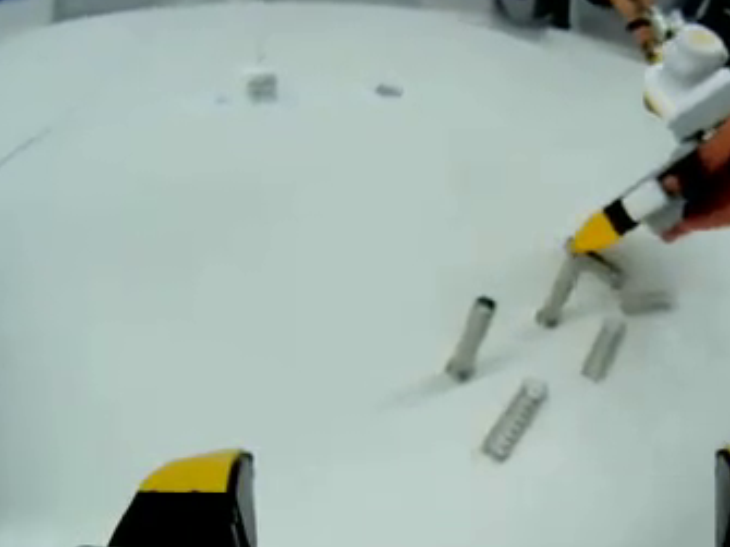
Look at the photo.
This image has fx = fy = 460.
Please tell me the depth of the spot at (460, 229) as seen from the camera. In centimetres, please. 36.7
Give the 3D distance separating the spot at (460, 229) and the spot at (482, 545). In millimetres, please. 246
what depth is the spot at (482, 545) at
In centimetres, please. 18.7
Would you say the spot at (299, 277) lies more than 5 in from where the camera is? yep
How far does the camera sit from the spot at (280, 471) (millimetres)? 211
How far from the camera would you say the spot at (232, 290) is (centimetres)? 29.3
